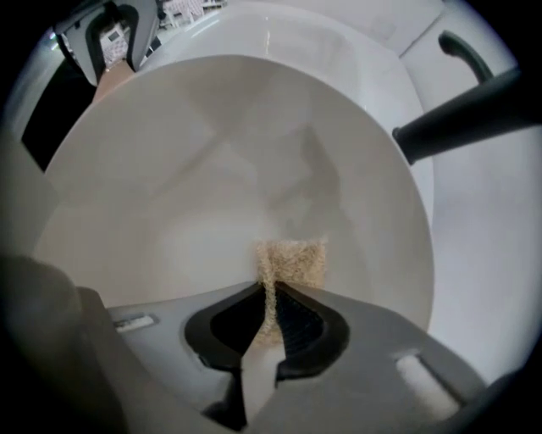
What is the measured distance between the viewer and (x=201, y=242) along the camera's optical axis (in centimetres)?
10.9

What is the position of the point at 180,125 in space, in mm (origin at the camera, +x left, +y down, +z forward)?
(88, -89, 92)

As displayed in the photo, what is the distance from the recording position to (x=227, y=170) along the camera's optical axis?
11.5 cm

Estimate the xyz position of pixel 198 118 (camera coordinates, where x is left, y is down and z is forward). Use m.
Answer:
(0.070, -0.093, 0.093)

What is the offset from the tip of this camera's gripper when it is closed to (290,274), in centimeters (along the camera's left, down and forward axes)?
(-2.4, 0.0, 0.5)

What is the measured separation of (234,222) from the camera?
11.7 cm

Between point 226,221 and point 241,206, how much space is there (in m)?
0.020

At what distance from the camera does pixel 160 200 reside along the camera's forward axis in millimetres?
104

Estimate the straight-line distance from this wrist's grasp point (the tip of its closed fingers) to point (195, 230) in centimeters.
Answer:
7.8

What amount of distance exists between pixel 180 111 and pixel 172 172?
2.48 inches

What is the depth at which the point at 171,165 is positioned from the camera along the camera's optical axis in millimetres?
102

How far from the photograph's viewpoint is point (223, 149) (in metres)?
0.106

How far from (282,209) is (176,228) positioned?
0.104 metres

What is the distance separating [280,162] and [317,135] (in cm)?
4.9

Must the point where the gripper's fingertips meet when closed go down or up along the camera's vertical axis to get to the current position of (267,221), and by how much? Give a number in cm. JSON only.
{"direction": "up", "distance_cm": 4.9}

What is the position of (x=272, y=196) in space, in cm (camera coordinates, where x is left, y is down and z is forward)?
(0.0, -1.9, 11.7)

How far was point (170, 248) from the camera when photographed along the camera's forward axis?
3.98 inches

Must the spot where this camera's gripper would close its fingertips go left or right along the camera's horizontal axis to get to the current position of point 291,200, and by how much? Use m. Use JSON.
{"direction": "right", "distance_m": 0.024}

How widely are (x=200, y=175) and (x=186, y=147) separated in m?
0.030

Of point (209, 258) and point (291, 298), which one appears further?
point (209, 258)

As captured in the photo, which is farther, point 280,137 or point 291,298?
point 280,137

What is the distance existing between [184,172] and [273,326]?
0.173 metres

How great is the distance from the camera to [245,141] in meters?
0.108

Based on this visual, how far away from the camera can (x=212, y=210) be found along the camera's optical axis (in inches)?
4.57

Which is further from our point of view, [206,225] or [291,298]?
[206,225]
